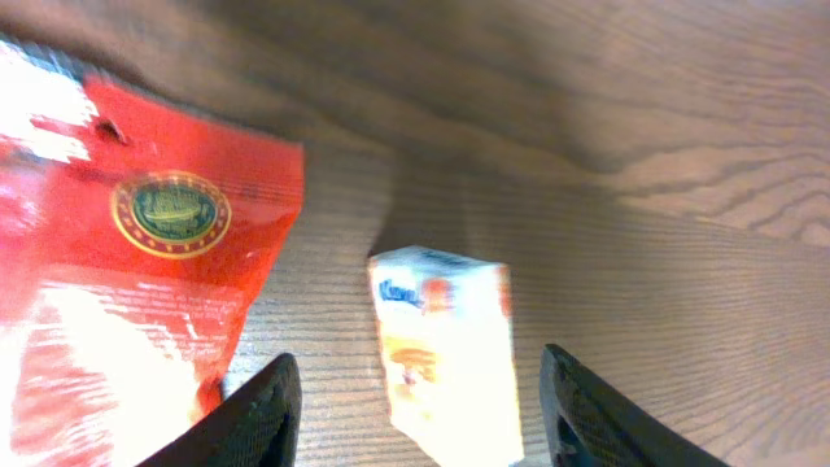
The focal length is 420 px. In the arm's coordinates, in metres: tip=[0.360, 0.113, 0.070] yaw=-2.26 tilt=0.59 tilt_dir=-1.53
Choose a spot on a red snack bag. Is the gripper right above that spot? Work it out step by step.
Red snack bag: at (151, 193)
Spot straight below the gripper: (321, 311)
Error right in the picture ≈ -0.054 m
Error up in the picture ≈ 0.044 m
Picture right, in the arm's axes = (cos(yaw), sin(yaw)) = (cos(-2.26), sin(-2.26)) = (-0.636, -0.772)
Picture up, in the arm's axes = (-sin(yaw), cos(yaw)) = (0.772, -0.636)
Move = error right × picture right + error up × picture up = -0.054 × (-0.636, -0.772) + 0.044 × (0.772, -0.636) = (0.068, 0.014) m
Goal = tip + move = (0.360, 0.113) + (0.068, 0.014) = (0.428, 0.127) m
Length of the move = √(0.068² + 0.014²) = 0.069 m
Lined up (within 0.02 m)? 0.069 ≥ 0.02, so no
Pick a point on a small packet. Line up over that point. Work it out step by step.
Small packet: at (438, 291)
Spot straight below the gripper: (321, 311)
Error right in the picture ≈ 0.024 m
Error up in the picture ≈ 0.015 m
Picture right, in the arm's axes = (cos(yaw), sin(yaw)) = (cos(-2.26), sin(-2.26)) = (-0.636, -0.772)
Picture up, in the arm's axes = (-sin(yaw), cos(yaw)) = (0.772, -0.636)
Move = error right × picture right + error up × picture up = 0.024 × (-0.636, -0.772) + 0.015 × (0.772, -0.636) = (-0.004, -0.028) m
Goal = tip + move = (0.360, 0.113) + (-0.004, -0.028) = (0.356, 0.085) m
Length of the move = √((-0.004)² + (-0.028)²) = 0.028 m
Lined up before the move (within 0.02 m)? 0.028 ≥ 0.02, so no
